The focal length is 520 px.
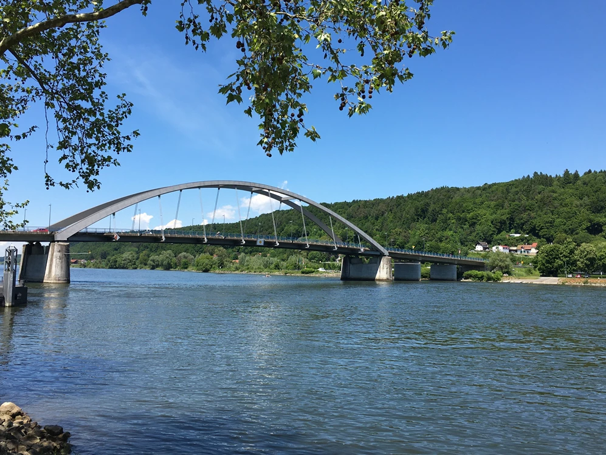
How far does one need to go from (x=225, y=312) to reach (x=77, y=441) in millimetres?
25255

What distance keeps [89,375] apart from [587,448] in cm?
1232

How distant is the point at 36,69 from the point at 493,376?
1429cm

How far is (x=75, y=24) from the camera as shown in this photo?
9884mm

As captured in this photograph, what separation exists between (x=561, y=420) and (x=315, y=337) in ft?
43.2

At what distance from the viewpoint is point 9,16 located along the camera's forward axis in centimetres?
804

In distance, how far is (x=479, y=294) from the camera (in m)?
60.0

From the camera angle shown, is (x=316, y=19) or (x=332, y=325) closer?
(x=316, y=19)

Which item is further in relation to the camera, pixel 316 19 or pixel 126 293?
pixel 126 293

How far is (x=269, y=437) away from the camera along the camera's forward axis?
32.0ft

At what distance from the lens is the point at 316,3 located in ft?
22.4

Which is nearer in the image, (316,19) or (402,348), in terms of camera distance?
(316,19)

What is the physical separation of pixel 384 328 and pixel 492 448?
711 inches

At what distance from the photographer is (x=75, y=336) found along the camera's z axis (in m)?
22.3

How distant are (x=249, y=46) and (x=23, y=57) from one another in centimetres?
512

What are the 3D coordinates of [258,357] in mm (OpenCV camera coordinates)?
(-1571, 4533, 18031)

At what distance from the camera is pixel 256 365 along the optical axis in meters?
16.6

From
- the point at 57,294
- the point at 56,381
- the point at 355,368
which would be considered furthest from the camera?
the point at 57,294

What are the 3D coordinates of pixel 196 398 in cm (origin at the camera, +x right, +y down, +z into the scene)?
(-256, 407, 1232)

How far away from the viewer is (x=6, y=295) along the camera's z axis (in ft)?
112

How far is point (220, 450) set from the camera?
9008 mm

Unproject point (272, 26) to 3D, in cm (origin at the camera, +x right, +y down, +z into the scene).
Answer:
(-36, -236, 607)

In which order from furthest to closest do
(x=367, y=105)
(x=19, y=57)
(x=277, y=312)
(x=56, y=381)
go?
(x=277, y=312)
(x=56, y=381)
(x=19, y=57)
(x=367, y=105)
